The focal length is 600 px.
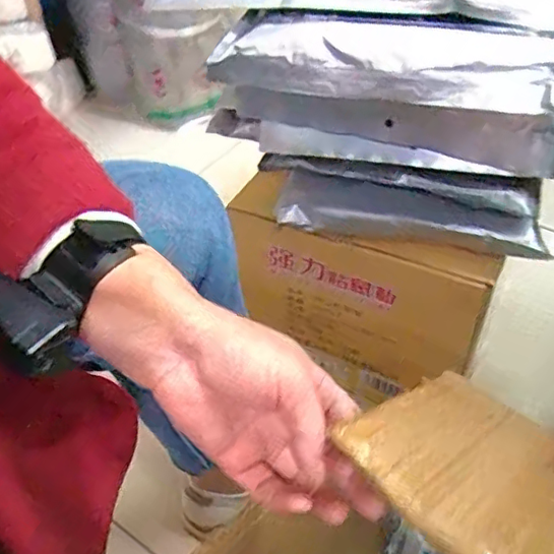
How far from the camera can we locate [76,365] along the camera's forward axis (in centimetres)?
41.7

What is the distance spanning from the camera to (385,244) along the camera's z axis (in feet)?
2.100

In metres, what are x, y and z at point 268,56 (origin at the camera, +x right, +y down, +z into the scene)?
(-0.006, -0.171, 0.468)

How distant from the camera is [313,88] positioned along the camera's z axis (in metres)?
0.475

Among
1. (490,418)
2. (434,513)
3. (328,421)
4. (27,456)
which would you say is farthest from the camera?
(27,456)

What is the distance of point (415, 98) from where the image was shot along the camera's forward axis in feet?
1.489

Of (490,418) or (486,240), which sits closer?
(490,418)

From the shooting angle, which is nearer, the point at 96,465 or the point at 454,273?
the point at 96,465

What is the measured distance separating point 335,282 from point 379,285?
0.179ft

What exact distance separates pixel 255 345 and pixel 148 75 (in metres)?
1.229

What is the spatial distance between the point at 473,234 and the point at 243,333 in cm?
36.9

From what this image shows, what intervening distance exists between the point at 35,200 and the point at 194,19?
1102mm

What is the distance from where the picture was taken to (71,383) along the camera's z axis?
1.376ft

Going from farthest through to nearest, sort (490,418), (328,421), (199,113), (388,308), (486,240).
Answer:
(199,113), (388,308), (486,240), (490,418), (328,421)

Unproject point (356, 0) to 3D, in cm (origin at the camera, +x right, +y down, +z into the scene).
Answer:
(6.6, -23.2, 51.0)

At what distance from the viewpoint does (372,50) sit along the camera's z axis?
1.491 ft

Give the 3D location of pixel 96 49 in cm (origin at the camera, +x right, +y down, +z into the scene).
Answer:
(-43.4, -54.5, 144.0)

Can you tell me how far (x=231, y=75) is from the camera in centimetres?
50.9

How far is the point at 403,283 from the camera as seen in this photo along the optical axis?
2.168ft

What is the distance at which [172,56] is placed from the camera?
1.347m

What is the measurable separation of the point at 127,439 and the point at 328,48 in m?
0.341

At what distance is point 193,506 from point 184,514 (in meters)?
0.041

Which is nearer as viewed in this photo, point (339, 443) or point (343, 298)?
point (339, 443)
